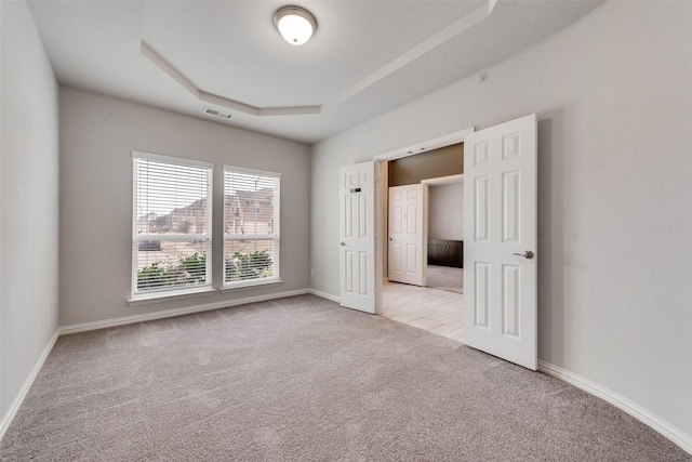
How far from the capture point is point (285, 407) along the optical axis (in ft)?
6.26

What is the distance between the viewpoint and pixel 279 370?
7.90ft

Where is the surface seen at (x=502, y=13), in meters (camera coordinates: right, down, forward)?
(1.15, -1.60, 2.14)

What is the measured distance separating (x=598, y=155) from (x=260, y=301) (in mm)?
4450

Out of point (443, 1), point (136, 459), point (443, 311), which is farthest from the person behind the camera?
point (443, 311)

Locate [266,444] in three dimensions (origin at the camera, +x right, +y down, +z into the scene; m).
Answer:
(-0.43, 1.16, 1.58)

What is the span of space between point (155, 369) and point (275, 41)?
301 centimetres

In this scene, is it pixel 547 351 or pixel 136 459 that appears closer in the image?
pixel 136 459

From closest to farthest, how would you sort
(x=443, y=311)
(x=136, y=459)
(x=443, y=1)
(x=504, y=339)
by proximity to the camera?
1. (x=136, y=459)
2. (x=443, y=1)
3. (x=504, y=339)
4. (x=443, y=311)

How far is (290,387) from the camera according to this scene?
2146 millimetres

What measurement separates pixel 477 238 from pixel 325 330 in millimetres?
1924

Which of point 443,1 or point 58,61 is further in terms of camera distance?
point 58,61

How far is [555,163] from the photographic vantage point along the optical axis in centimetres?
235

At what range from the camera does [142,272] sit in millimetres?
3762

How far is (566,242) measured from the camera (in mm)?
2291

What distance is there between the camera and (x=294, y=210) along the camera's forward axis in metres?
5.17

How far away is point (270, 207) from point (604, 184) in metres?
4.25

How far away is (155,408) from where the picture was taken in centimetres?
190

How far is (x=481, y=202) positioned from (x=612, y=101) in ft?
3.69

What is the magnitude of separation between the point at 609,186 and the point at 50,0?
4.10 meters

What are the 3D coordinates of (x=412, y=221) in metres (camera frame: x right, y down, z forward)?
(1.45, -0.21, 6.34)

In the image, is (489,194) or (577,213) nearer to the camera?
(577,213)

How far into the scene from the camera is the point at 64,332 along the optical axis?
125 inches
